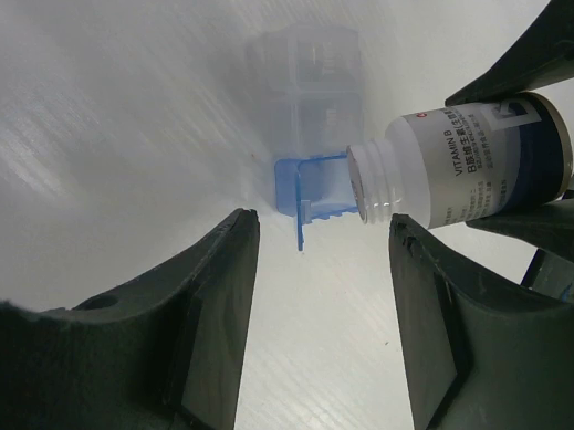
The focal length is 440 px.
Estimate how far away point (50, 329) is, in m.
0.042
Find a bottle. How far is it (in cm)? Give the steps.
Position in the image: (462, 163)
Opposite edges: (351, 184), (569, 142)
Size in pixels = √((569 - 351)² + (184 - 142)²) = 222 px
True size ≈ 8.7 cm
Distance = focal length × true size / size in pixels = 440 × 8.7 / 222 = 17.2 cm
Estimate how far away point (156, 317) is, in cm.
6.1
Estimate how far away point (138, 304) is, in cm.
7.1
